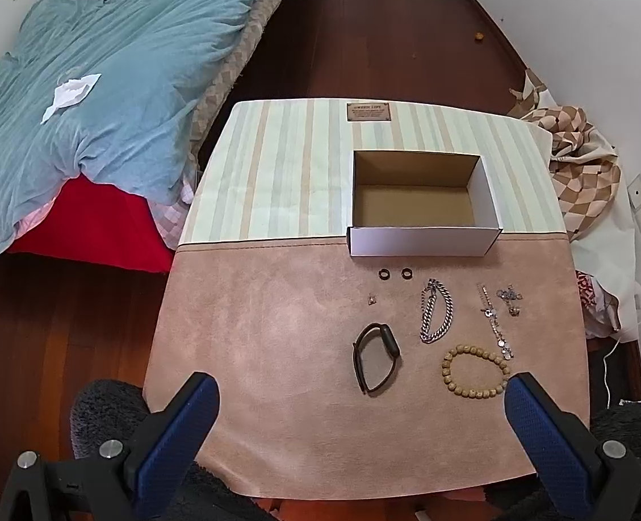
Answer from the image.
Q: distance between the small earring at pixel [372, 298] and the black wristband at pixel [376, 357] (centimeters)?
7.2

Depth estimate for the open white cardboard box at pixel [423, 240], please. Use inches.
15.6

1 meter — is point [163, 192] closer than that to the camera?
yes

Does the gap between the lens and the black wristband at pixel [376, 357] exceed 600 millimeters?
no

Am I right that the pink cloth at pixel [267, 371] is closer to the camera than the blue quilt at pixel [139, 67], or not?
yes

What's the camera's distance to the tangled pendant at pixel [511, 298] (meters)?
0.396

